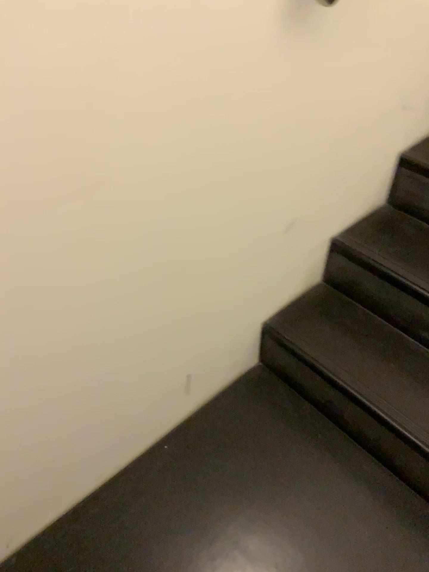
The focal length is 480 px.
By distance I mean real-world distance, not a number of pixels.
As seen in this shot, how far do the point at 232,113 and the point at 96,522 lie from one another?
98cm

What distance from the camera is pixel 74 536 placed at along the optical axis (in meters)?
1.13

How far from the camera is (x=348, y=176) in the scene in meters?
1.29

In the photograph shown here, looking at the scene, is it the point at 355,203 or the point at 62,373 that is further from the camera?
the point at 355,203

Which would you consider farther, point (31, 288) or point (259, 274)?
point (259, 274)

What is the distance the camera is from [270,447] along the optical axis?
1.29 m

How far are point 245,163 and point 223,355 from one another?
0.57 metres

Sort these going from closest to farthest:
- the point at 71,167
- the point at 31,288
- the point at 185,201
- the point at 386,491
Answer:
the point at 71,167 → the point at 31,288 → the point at 185,201 → the point at 386,491

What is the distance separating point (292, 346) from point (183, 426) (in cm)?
38

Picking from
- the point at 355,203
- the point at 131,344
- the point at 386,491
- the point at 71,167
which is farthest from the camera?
the point at 355,203

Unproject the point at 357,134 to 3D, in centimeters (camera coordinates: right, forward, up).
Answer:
(36, 120, 36)

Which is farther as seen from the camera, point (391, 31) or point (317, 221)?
point (317, 221)

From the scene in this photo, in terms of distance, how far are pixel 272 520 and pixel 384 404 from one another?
0.39 meters

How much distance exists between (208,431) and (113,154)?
0.87 m

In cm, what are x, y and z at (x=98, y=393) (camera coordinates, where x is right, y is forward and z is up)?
(-24, 101, -24)

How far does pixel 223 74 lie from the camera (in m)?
0.78

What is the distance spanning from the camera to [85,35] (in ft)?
1.96

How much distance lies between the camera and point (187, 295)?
1053 millimetres

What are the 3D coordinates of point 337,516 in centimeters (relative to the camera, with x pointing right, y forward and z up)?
(30, 116, -57)

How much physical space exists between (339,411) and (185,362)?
1.45ft

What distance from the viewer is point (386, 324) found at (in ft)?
4.45

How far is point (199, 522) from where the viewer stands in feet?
3.77

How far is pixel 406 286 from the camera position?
1271 millimetres
